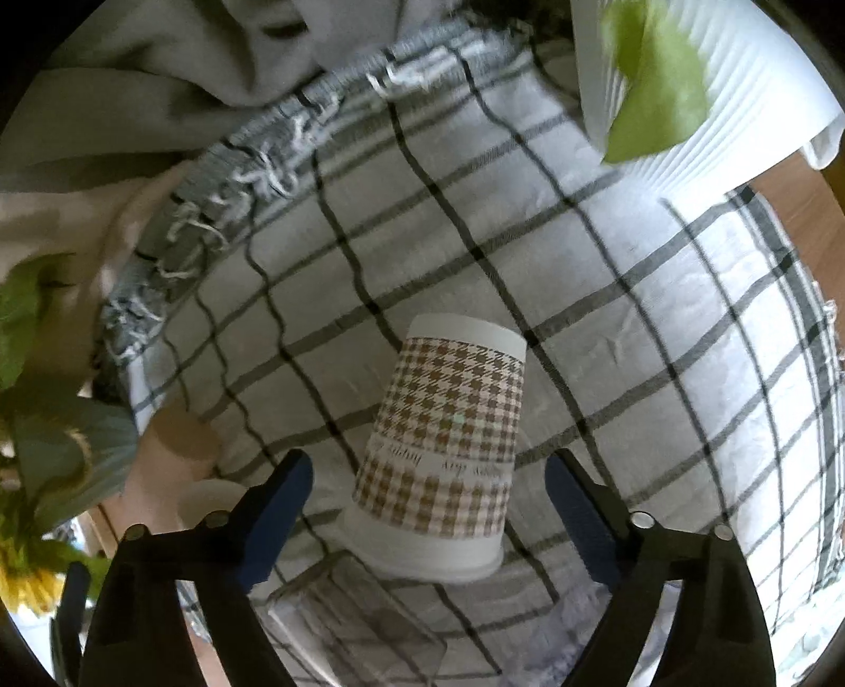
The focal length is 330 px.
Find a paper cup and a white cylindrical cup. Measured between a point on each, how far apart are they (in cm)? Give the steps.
Paper cup: at (426, 511), depth ≈ 10.0 cm
White cylindrical cup: at (204, 497), depth ≈ 16.0 cm
Difference across the image ≈ 14.8 cm
Depth difference = 16.0 - 10.0 = 6.0 cm
Total distance = √(difference across the image² + depth difference²) = √(14.8² + 6.0²) = 16.0 cm
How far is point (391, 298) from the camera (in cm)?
17.3
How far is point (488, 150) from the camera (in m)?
0.16
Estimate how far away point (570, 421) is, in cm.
15.0
